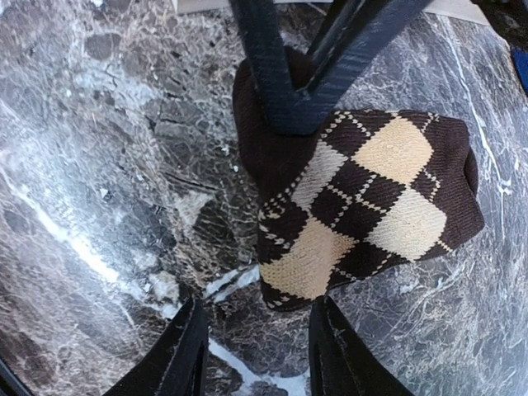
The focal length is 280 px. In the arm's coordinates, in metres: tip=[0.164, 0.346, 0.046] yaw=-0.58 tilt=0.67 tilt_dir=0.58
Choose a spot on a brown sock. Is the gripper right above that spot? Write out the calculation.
Brown sock: at (367, 195)
Where the gripper would land: (233, 270)
Gap right in the image ≈ 0.060 m
Gap up in the image ≈ 0.031 m
Image right, in the arm's axes = (cos(yaw), sin(yaw)) = (cos(-0.58), sin(-0.58)) = (0.836, -0.548)
Image up, in the arm's axes = (-sin(yaw), cos(yaw)) = (0.548, 0.836)
Move = gap right · image right + gap up · image up = 0.060 · (0.836, -0.548) + 0.031 · (0.548, 0.836) = (0.067, -0.007) m
New position = tip + move = (0.164, 0.346) + (0.067, -0.007) = (0.231, 0.339) m
Length of the move = √(0.067² + (-0.007)²) = 0.067 m
Lined up (within 0.02 m)? 0.067 ≥ 0.02, so no
